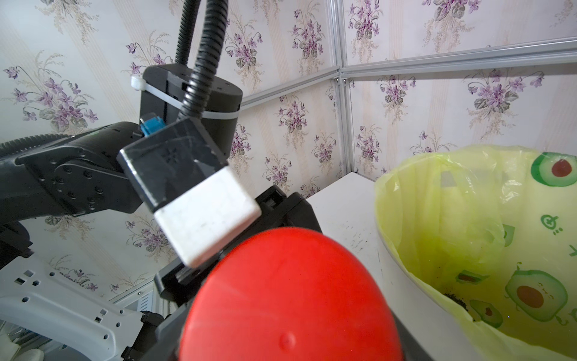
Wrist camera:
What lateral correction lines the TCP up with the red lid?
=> Something like 5 mm left.
